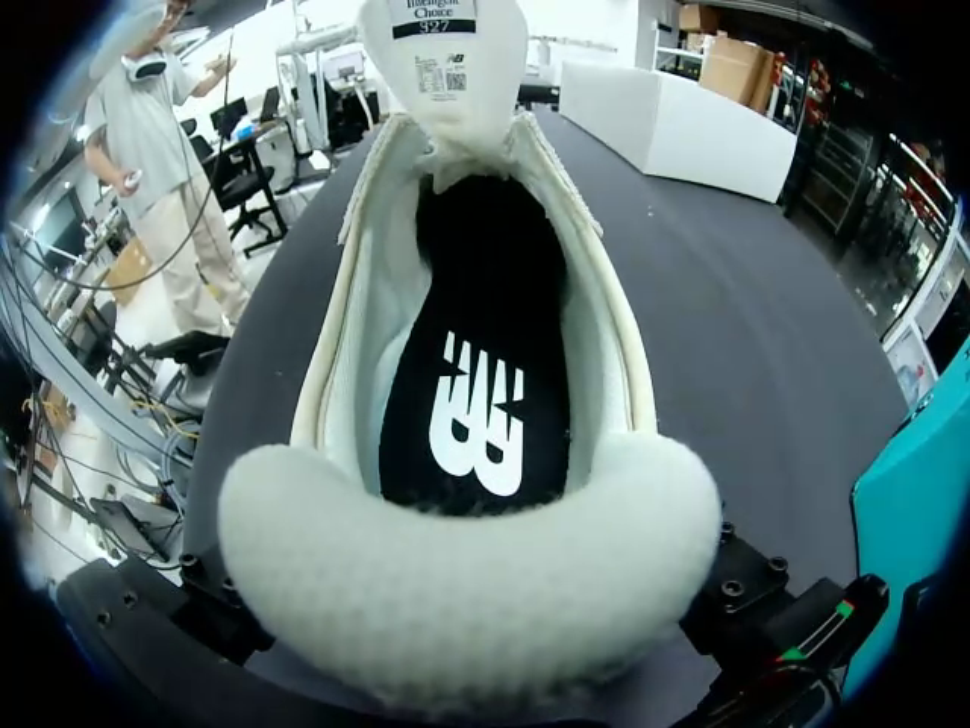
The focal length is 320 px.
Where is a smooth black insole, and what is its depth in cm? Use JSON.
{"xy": [476, 417], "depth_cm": 10.0}
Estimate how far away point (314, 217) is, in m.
0.268
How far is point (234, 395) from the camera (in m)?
0.149
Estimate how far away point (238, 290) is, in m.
1.102
